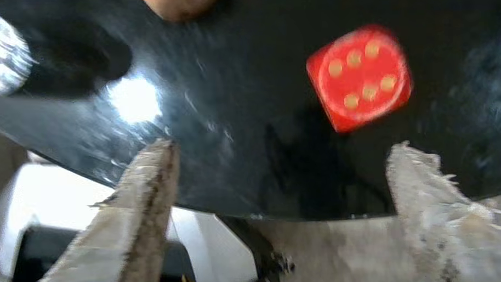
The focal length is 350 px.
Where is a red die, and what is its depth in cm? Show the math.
Position in the image: (359, 75)
Edges: (318, 98), (405, 56)
Size in pixels = sqrt((405 - 318)^2 + (98 - 56)^2) = 97 px
True size ≈ 5.4 cm
Depth = focal length * true size / size in pixels = 350 * 5.4 / 97 = 19.5 cm
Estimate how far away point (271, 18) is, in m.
0.258
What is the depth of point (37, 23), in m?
0.294
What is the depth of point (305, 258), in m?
0.719
